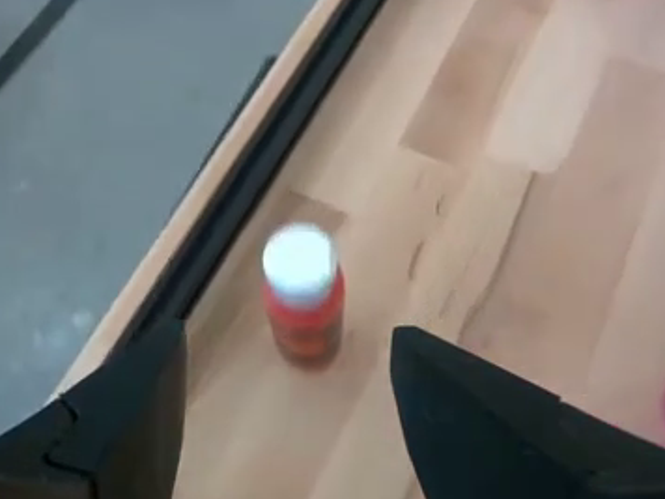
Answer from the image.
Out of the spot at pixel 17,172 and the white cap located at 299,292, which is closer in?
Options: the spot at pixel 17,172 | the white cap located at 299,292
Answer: the white cap located at 299,292
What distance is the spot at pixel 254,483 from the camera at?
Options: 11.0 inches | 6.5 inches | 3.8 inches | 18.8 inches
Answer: 11.0 inches
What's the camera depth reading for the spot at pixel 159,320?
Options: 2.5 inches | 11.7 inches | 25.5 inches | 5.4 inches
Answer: 11.7 inches
